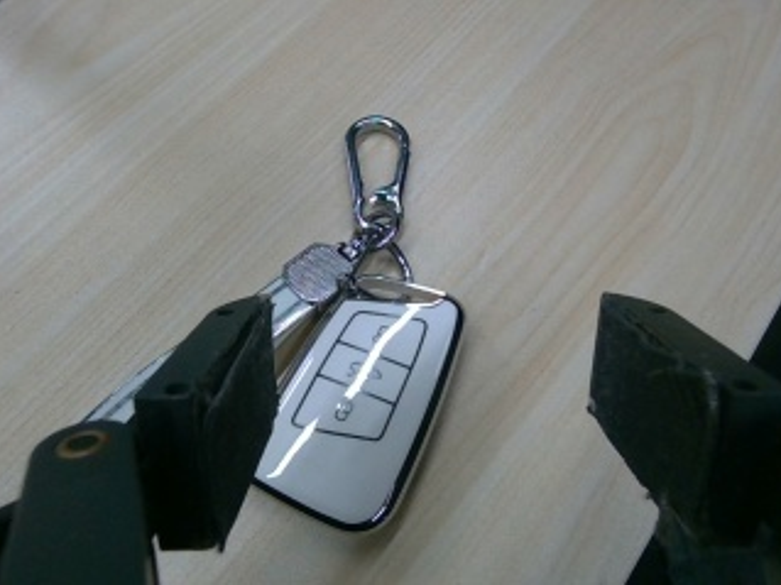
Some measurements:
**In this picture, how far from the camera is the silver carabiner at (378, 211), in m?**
0.171 m

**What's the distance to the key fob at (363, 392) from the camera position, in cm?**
13.7 cm

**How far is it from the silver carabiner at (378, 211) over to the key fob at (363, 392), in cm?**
6.2 cm

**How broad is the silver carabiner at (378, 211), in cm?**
1.8 cm

